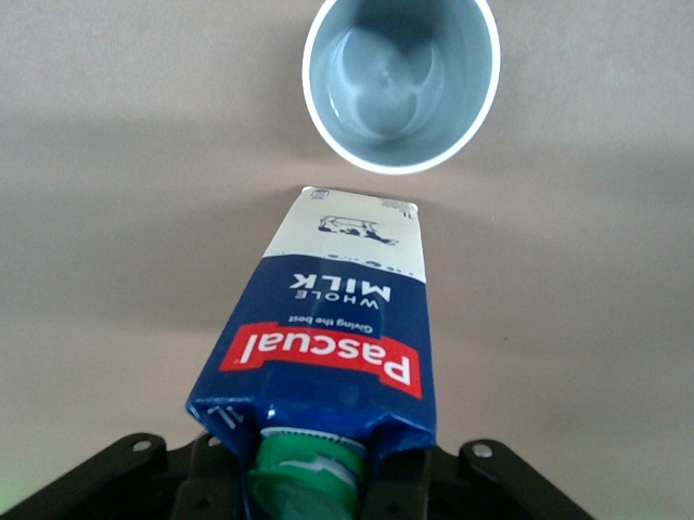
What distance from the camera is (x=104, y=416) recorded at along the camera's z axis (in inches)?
14.43

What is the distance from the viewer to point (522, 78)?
0.256 m

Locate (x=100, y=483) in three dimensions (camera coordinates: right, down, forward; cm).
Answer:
(-5.5, 4.9, 9.2)

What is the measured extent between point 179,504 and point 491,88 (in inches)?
6.94

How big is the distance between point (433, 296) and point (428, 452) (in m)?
0.216

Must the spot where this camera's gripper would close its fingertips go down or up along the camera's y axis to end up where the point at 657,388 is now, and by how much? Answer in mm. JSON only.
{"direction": "down", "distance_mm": 39}

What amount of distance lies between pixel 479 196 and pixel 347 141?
11.4cm

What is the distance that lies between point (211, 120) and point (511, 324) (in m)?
0.259

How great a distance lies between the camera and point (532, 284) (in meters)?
0.308

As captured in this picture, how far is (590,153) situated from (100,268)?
0.354 metres

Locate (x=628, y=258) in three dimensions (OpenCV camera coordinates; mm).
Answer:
(200, -5, 299)

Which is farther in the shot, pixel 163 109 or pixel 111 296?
pixel 111 296

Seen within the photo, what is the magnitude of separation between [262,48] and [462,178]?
150mm

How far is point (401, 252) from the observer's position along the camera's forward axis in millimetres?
164

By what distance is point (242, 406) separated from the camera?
9.5 cm

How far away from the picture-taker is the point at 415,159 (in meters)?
0.195

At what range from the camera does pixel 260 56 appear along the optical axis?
0.255 meters

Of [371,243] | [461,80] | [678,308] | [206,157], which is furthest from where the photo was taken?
[678,308]

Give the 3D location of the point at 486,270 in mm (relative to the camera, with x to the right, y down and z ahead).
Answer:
(99, 4, 305)

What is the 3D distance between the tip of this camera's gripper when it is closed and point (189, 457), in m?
0.067

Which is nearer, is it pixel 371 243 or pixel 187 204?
pixel 371 243

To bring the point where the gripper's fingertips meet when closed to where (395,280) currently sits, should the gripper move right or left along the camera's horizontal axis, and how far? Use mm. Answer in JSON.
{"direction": "right", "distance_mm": 26}

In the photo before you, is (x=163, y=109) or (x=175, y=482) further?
(x=163, y=109)

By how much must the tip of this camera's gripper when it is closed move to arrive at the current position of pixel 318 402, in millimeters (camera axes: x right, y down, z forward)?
(3, -32, -71)

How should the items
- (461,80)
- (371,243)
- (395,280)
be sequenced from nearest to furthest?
(395,280), (371,243), (461,80)

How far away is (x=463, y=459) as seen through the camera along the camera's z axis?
10.0 centimetres

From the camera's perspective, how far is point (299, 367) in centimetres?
10.1
